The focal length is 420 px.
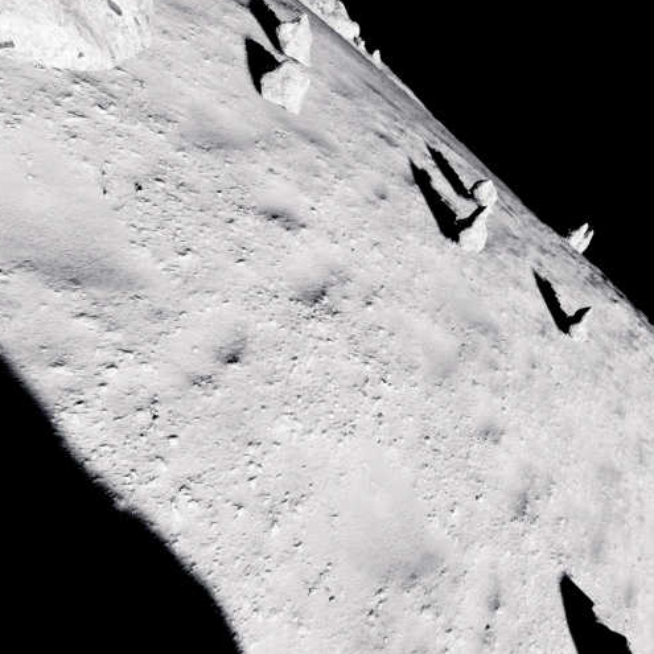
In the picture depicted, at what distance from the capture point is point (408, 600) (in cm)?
393

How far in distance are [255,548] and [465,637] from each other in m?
2.64

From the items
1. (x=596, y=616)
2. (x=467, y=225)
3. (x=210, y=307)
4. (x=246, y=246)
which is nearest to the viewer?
(x=210, y=307)

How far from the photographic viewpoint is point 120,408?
331 centimetres

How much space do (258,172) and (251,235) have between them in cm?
110

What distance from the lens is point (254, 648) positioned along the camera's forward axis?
3027mm

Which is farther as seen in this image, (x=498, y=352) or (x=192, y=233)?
(x=498, y=352)

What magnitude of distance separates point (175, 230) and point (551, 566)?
6383mm

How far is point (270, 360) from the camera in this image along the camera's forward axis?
4301mm

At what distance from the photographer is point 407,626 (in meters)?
3.80

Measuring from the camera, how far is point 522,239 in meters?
10.9

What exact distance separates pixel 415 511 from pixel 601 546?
4.44 m

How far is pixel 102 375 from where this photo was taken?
336cm

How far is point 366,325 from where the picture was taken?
5399 millimetres

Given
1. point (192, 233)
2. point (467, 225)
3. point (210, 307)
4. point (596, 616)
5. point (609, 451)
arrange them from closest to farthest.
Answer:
point (210, 307), point (192, 233), point (596, 616), point (467, 225), point (609, 451)

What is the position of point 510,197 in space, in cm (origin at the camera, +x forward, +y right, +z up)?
(1348, 591, 410)

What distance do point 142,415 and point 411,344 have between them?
357 centimetres

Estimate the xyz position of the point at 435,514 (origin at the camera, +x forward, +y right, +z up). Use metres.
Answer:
(4.61, 1.25, -2.16)

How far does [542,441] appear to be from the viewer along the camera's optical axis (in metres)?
6.61

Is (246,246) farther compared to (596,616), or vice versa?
(596,616)

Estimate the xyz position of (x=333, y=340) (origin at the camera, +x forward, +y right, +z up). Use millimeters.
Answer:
(4939, 92, -170)

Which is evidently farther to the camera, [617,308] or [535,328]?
[617,308]

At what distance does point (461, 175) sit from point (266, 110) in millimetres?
5849
